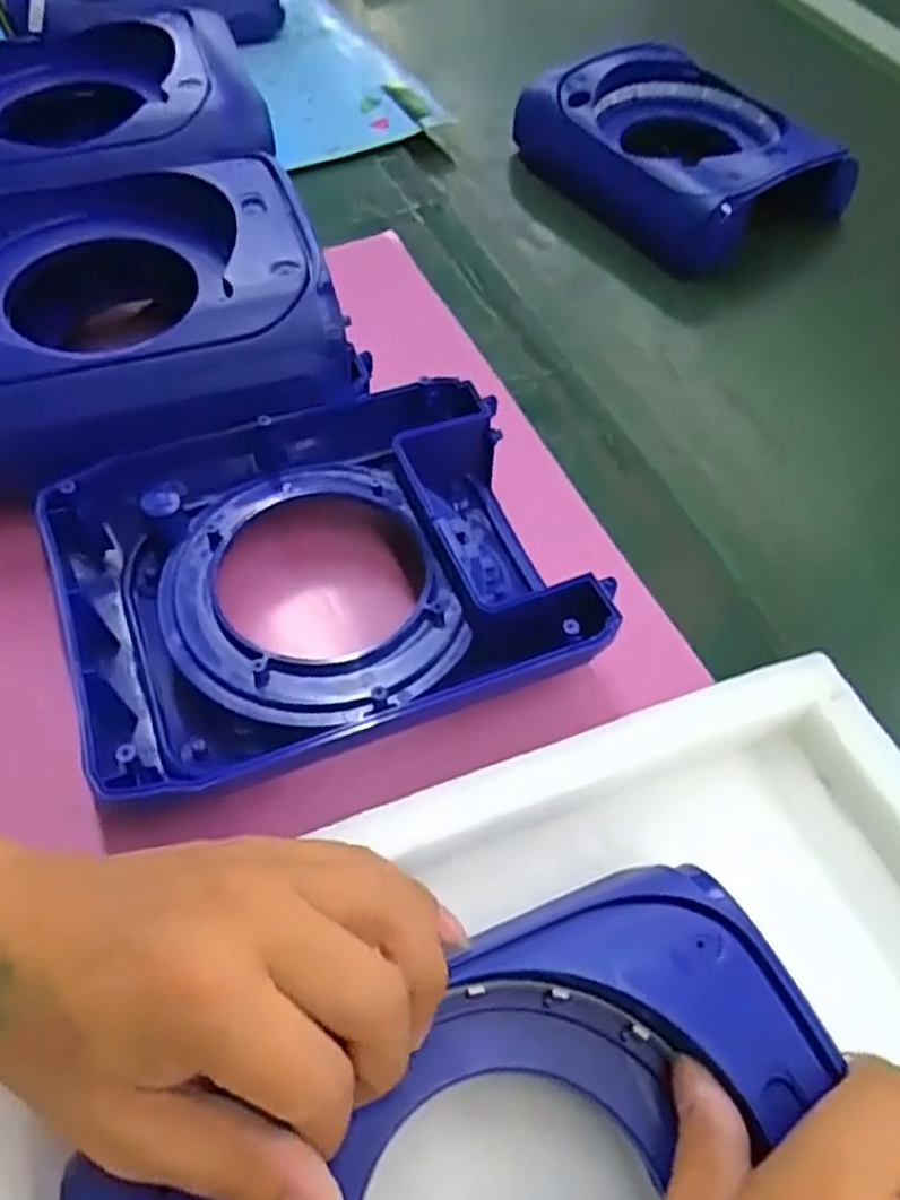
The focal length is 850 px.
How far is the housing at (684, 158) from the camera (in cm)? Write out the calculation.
Edge pixels: (571, 63), (835, 219)
Actual span ≈ 24.0 cm
Apparent span = √((835 − 571)² + (219 − 63)²) = 307 px
Depth = focal length × actual span / apparent span = 850 × 24.0 / 307 = 66.4 cm
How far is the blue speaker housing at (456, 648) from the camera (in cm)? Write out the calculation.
Edge pixels: (80, 729), (615, 581)
Actual span ≈ 25.8 cm
Apparent span = √((615 − 80)² + (729 − 581)²) = 555 px
Depth = focal length × actual span / apparent span = 850 × 25.8 / 555 = 39.5 cm
